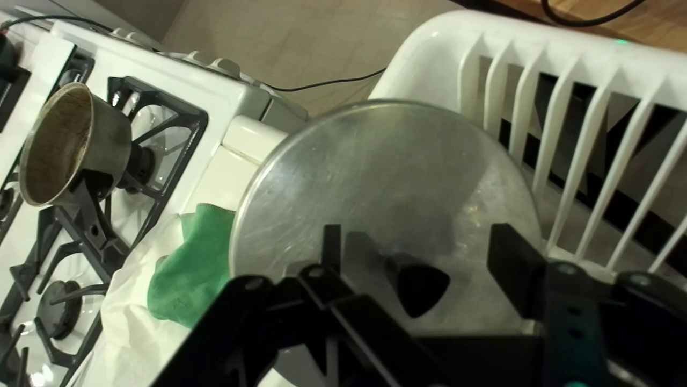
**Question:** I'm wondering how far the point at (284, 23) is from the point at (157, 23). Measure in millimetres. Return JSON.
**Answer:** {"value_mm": 1329}

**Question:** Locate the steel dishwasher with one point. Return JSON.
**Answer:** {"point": null}

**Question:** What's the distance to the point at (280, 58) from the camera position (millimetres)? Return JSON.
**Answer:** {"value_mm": 2023}

